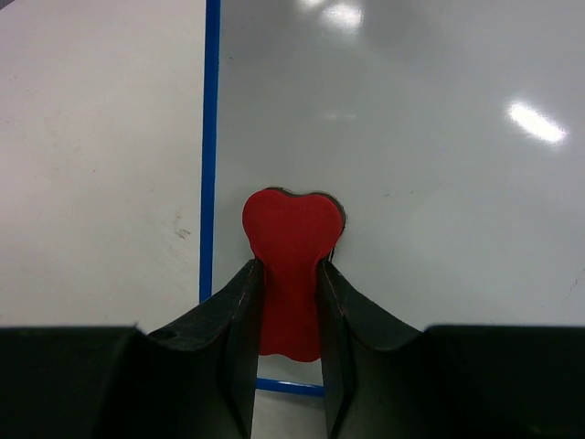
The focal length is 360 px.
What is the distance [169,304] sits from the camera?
21.4 cm

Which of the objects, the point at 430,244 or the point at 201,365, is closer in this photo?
the point at 201,365

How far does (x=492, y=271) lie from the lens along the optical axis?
6.09 inches

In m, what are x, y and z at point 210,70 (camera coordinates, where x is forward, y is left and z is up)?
(0.149, 0.033, 0.061)

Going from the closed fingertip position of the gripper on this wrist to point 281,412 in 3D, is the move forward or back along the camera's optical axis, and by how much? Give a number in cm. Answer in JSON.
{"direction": "forward", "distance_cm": 3.8}

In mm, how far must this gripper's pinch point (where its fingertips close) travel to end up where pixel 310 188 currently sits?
34

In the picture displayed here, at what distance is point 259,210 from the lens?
135 millimetres

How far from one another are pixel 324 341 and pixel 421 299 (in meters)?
0.07

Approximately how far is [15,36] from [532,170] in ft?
1.32

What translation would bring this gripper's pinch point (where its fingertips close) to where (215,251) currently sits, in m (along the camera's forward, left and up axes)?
(0.012, 0.031, 0.004)

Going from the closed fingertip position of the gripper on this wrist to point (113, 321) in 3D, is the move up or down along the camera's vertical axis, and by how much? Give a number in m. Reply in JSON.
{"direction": "down", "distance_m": 0.042}

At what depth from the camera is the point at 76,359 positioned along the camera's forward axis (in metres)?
0.03

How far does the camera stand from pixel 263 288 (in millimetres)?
137

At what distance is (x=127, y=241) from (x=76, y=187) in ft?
0.19

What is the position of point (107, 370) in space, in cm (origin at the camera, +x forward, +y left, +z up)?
(3.2, 1.7, -1.4)

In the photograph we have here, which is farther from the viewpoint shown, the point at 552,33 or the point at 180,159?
the point at 180,159

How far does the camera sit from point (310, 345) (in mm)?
142

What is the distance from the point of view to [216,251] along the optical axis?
16.1cm

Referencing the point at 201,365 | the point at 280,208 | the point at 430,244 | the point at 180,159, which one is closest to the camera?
the point at 201,365

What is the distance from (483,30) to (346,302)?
4.71 inches

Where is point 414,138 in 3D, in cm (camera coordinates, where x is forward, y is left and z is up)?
(14.7, -5.1, 3.3)

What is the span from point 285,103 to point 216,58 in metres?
0.03

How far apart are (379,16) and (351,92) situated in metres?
0.03

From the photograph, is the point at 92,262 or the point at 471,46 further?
the point at 92,262

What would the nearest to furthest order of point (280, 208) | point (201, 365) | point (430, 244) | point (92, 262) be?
point (201, 365) → point (280, 208) → point (430, 244) → point (92, 262)

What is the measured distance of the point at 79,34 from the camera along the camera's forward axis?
31.3 centimetres

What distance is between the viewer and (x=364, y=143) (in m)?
0.15
